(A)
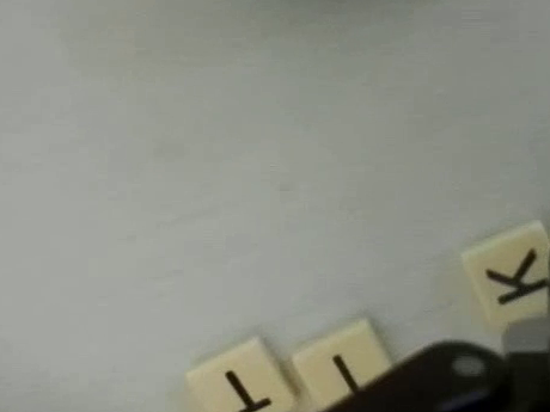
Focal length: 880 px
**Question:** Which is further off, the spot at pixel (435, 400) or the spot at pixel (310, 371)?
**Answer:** the spot at pixel (310, 371)

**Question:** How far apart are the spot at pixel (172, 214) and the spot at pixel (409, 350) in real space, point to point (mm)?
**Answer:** 59 mm

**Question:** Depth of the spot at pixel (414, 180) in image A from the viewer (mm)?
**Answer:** 180 mm

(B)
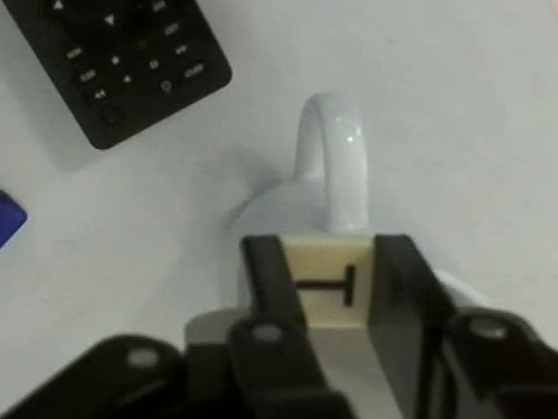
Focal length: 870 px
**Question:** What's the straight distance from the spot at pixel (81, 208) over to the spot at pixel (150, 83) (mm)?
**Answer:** 65 mm

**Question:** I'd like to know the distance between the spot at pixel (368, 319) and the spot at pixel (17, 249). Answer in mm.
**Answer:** 199 mm

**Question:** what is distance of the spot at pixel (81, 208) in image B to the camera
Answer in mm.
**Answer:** 331 mm

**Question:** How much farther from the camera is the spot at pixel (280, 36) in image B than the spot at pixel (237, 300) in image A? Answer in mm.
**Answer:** 121 mm

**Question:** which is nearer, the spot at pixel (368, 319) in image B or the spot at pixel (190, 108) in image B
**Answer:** the spot at pixel (368, 319) in image B

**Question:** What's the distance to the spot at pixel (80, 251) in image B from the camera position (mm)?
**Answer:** 338 mm

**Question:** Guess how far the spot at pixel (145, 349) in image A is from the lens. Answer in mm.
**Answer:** 201 mm

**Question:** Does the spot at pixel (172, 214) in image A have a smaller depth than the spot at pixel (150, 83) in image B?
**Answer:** yes

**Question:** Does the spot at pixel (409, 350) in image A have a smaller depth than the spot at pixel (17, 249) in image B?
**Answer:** yes

